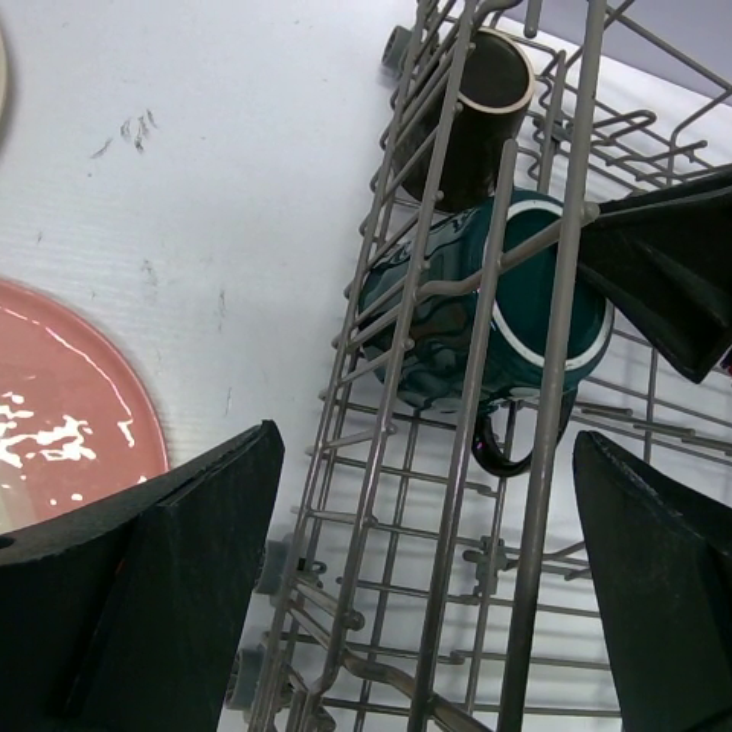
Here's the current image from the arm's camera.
The teal mug near 432,374 sits 12 centimetres from the gripper's fingertips.
